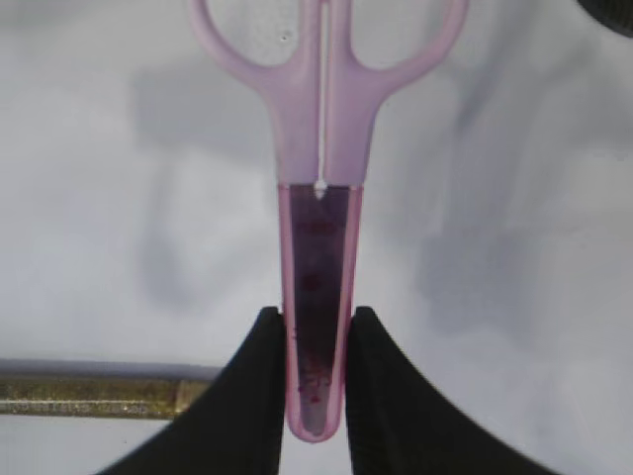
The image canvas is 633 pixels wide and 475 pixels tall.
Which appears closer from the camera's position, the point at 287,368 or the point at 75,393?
the point at 287,368

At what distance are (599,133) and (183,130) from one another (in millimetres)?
140

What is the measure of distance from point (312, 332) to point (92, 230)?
0.099 meters

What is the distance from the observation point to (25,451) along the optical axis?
195 millimetres

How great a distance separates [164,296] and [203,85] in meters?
0.077

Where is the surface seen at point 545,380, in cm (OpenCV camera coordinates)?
(8.7, 6.2, 18.8)

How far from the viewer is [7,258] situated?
175mm

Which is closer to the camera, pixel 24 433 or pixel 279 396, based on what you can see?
pixel 279 396

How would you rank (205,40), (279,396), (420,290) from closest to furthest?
(279,396), (205,40), (420,290)

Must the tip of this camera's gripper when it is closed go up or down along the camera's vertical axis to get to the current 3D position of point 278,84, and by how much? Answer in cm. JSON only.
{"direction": "up", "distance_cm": 5.2}

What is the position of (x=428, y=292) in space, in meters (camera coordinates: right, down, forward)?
(0.041, 0.027, 0.179)

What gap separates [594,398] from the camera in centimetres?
19.0

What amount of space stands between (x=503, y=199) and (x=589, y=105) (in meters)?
0.041

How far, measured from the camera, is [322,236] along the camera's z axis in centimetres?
10.7

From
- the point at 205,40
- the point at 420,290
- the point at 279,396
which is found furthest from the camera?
the point at 420,290

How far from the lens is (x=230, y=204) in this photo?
170 millimetres

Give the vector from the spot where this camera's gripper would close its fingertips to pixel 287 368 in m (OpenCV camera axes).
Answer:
(-0.006, 0.008, -0.012)

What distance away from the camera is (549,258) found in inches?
6.92

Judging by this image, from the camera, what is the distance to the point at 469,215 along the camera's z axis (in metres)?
0.172

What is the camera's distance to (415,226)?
17.2 cm

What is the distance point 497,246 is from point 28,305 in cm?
17.2

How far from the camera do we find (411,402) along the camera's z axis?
7.7cm

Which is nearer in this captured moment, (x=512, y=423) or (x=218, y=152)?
(x=218, y=152)

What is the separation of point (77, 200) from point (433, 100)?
0.126 metres

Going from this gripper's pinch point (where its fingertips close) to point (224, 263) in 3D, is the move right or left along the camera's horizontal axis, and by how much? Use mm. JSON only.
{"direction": "left", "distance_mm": 33}

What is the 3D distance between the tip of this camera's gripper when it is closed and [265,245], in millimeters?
58

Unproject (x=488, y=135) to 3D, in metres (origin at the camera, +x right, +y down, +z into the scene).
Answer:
(0.057, -0.028, 0.165)
